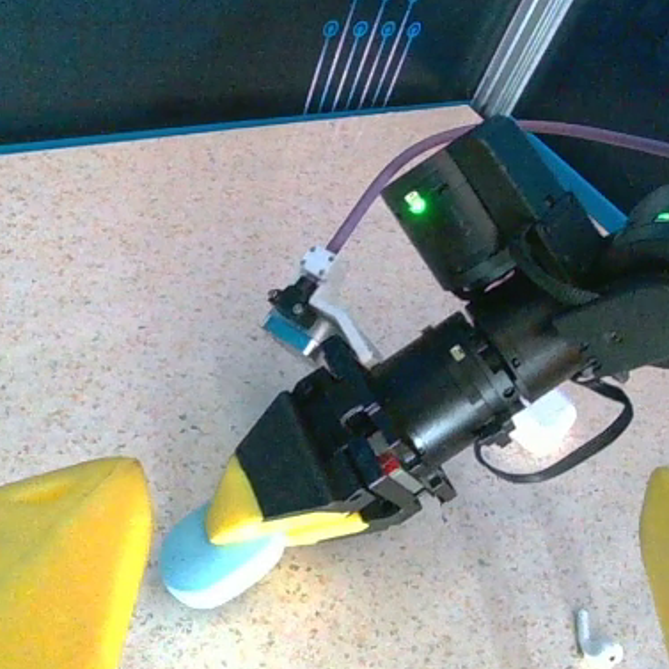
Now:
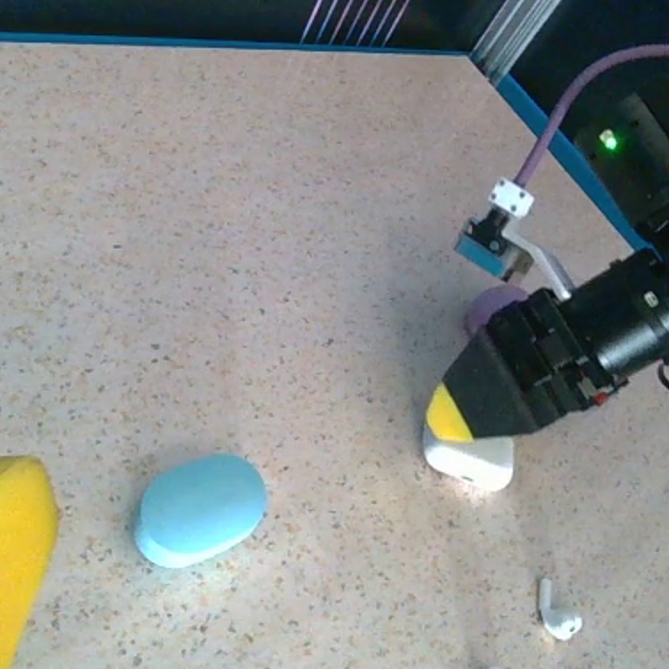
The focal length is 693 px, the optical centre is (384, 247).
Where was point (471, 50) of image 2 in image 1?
[471, 98]
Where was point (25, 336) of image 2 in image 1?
[62, 419]
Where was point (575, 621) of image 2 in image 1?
[616, 651]
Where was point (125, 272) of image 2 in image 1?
[150, 350]
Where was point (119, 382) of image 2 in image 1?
[151, 454]
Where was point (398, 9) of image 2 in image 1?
[394, 70]
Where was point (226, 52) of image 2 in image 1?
[233, 133]
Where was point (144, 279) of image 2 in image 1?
[169, 355]
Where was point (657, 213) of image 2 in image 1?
moved
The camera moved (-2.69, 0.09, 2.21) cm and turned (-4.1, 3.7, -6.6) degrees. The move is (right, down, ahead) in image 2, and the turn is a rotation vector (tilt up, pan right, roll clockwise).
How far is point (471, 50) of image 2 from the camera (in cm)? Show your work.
In image 1: (471, 98)
Lens distortion: small
Without the rotation = (471, 98) rotated by (4.1, -3.7, 6.6) degrees = (447, 55)
Disparity in x = 447 − 471 = -24 px
Pixels from centre = 447 − 384 = 63 px
Depth = (focal length × move right − pixels from centre × move ahead) / disparity = (693 × (-2.69) − 63 × 2.21) / (-24) = (-1864.17 − 139.23) / (-24) = -2003.4 / (-24) = 83.5 cm
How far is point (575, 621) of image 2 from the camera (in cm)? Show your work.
In image 1: (616, 651)
Lens distortion: small
Without the rotation = (616, 651) rotated by (4.1, -3.7, 6.6) degrees = (517, 601)
Disparity in x = 517 − 575 = -58 px
Pixels from centre = 517 − 384 = 133 px
Depth = (focal length × move right − pixels from centre × move ahead) / disparity = (693 × (-2.69) − 133 × 2.21) / (-58) = (-1864.17 − 293.93) / (-58) = -2158.1 / (-58) = 37.2 cm
